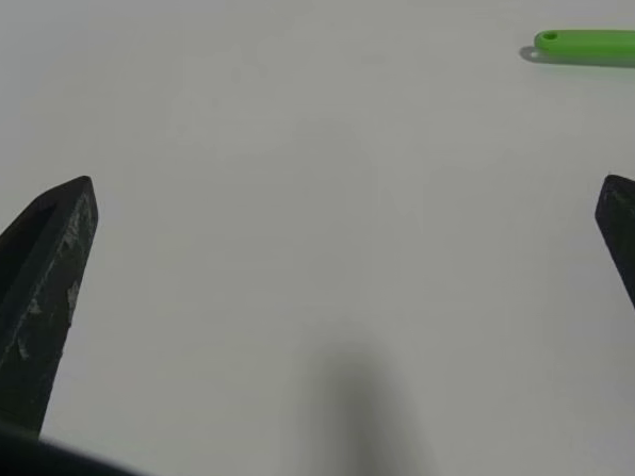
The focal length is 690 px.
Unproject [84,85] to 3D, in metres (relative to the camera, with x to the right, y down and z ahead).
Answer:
(-0.124, -0.081, 0.356)

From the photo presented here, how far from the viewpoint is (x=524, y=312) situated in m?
0.261

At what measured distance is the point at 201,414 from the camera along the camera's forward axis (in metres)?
0.236

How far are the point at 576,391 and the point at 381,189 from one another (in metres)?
0.114

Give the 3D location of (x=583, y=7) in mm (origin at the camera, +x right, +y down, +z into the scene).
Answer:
(153, -133, 396)

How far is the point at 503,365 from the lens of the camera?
0.811ft

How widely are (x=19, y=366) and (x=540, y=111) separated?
11.46 inches

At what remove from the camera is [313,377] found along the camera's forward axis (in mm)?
244

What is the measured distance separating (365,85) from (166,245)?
137 mm

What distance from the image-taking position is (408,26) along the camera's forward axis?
0.386 meters

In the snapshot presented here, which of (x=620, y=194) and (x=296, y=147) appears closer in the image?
(x=620, y=194)

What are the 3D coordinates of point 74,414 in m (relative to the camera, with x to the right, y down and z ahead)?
(-0.084, 0.061, 0.236)

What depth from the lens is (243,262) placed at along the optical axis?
0.913 feet

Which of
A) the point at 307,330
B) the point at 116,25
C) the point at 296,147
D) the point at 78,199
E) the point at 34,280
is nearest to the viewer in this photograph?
the point at 34,280

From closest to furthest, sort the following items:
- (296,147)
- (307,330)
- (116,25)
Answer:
(307,330), (296,147), (116,25)

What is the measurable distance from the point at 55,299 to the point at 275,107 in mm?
241

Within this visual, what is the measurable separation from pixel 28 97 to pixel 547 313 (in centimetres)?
27.3

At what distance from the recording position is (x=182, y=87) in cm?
35.3

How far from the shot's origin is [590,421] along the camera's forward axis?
234 mm

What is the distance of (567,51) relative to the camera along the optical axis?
35.2 centimetres

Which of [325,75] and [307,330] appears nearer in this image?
[307,330]

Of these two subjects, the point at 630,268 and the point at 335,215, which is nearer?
the point at 630,268

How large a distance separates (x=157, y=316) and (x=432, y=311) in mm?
104
